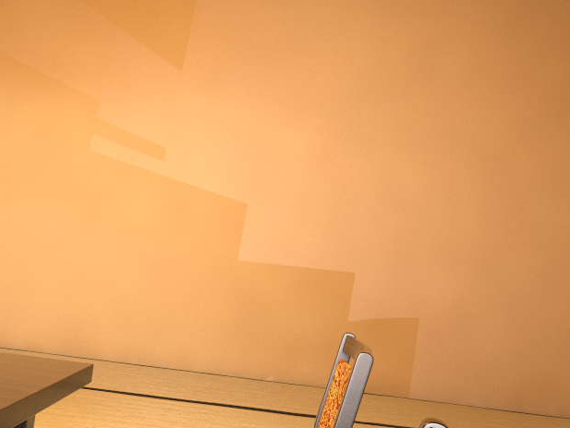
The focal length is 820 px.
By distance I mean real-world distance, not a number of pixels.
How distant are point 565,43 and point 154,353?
309 cm

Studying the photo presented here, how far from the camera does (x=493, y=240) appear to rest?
15.9 feet

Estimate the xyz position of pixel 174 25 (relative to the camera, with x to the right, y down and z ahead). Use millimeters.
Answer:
(-667, -1136, 4961)

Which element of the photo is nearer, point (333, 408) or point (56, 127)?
point (333, 408)

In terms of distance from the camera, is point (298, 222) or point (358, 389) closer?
point (358, 389)

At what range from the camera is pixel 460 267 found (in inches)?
191

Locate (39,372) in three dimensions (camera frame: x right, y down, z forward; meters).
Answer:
(-0.60, 0.39, 2.02)

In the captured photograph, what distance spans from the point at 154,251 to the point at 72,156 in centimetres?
75

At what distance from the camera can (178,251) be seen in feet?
16.0

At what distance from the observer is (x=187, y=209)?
489cm

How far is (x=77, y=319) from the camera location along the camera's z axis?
486 cm

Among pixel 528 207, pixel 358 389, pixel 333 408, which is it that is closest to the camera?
pixel 358 389

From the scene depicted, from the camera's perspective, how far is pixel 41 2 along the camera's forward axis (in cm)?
498

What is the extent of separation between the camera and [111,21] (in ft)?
16.3

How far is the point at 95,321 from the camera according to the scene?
4.86 meters

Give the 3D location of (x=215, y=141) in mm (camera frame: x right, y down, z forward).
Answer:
(-413, -431, 4913)

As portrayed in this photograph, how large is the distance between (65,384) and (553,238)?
141 inches

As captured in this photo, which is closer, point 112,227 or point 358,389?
point 358,389

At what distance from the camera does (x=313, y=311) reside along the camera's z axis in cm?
485

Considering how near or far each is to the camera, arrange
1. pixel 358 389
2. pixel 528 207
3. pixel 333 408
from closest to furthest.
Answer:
1. pixel 358 389
2. pixel 333 408
3. pixel 528 207

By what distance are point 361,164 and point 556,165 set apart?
1.17 m

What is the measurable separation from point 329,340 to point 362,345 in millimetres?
3057

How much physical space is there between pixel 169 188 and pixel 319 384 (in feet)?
4.79
